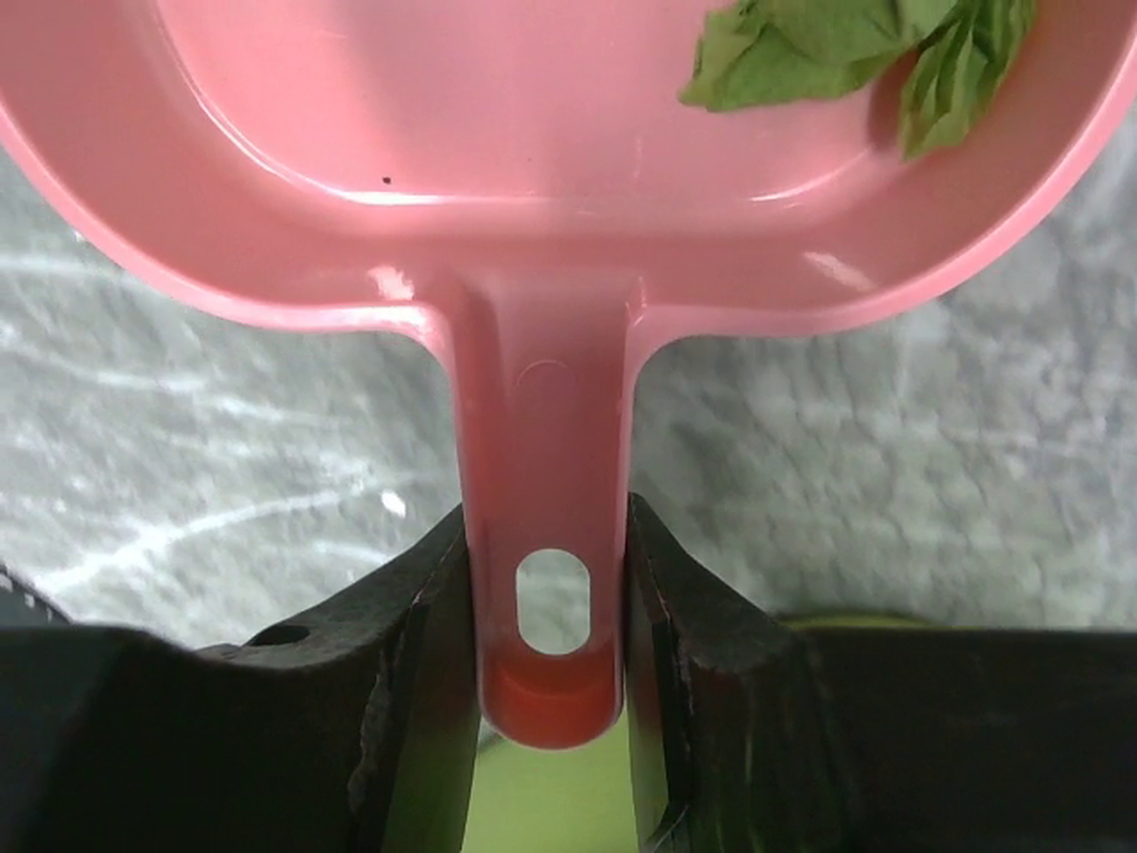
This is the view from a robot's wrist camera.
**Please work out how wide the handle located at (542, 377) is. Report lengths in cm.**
2.5 centimetres

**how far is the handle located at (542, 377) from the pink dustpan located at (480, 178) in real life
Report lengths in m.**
0.038 metres

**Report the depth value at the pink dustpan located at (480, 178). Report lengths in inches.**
4.6 inches

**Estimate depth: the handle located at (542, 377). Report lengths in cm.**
10.3 centimetres

